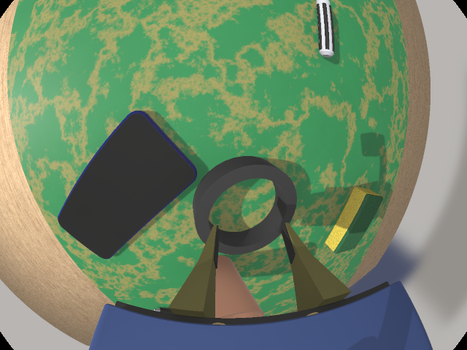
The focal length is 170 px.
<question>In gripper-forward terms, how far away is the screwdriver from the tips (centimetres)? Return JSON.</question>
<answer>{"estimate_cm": 7.8}</answer>
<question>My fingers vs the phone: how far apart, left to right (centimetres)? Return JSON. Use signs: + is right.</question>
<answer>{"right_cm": -10.2}</answer>
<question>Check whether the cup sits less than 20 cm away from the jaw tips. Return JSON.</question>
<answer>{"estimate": true}</answer>
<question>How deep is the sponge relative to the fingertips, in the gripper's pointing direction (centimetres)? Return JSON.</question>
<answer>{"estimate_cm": 7.3}</answer>
